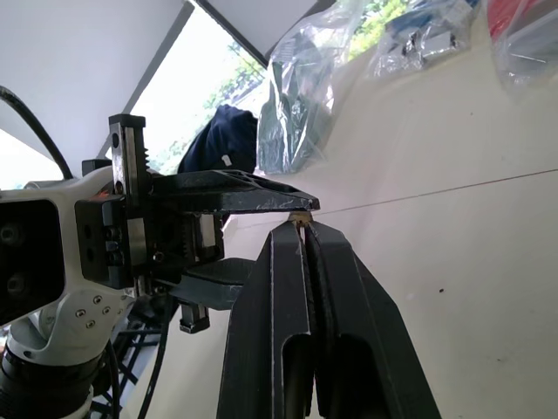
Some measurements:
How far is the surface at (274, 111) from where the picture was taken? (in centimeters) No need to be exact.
54 cm.
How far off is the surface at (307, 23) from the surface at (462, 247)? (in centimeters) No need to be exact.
45 cm.
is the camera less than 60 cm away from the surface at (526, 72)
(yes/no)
Yes.
